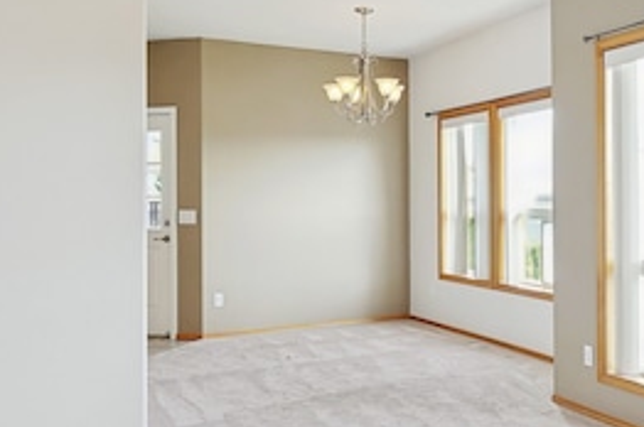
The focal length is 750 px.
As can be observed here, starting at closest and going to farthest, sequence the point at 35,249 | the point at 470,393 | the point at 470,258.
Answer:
the point at 35,249
the point at 470,393
the point at 470,258

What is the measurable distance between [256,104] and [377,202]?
154 centimetres

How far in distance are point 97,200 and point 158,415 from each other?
5.69ft

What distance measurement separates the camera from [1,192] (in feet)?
11.1

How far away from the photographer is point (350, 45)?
7.31 m

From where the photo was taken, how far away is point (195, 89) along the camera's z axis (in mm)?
7265

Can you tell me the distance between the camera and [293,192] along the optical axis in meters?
7.56

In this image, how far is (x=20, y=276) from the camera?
340 centimetres

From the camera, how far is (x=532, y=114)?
19.7ft

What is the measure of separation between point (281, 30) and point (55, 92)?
362 cm

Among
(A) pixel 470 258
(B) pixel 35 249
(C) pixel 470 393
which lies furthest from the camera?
(A) pixel 470 258

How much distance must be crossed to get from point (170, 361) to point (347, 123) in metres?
2.90

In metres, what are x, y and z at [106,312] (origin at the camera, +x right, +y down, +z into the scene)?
(-0.87, 0.42, 3.50)

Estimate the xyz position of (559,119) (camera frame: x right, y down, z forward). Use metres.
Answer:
(1.41, -0.56, 4.26)

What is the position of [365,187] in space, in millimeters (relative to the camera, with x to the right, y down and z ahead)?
(482, -264, 7783)

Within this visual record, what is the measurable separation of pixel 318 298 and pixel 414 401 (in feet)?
10.1

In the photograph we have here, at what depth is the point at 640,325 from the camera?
152 inches

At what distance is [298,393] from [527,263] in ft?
7.62

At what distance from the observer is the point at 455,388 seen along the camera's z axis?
484 cm

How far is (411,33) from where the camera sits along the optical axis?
6.67 meters

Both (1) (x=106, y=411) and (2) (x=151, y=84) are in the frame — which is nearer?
(1) (x=106, y=411)

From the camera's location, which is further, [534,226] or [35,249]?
[534,226]

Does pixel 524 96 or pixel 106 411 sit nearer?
pixel 106 411
